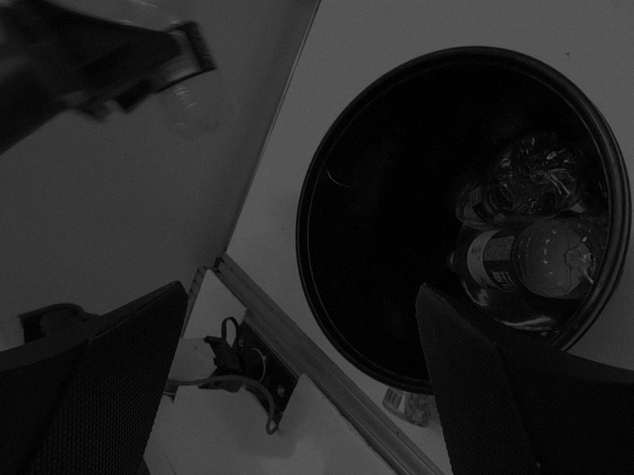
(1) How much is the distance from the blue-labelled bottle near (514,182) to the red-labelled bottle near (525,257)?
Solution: Around 6.1cm.
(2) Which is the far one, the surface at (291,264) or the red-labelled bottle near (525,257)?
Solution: The surface at (291,264).
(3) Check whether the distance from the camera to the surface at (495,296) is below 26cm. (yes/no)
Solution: No.
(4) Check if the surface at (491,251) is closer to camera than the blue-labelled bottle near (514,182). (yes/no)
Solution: No.
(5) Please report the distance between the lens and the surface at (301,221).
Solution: Around 34.9cm.
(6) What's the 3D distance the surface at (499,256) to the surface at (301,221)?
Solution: Around 17.6cm.
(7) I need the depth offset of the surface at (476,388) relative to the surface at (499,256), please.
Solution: Around -24.2cm.
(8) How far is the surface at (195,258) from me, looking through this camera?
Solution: Around 96.4cm.
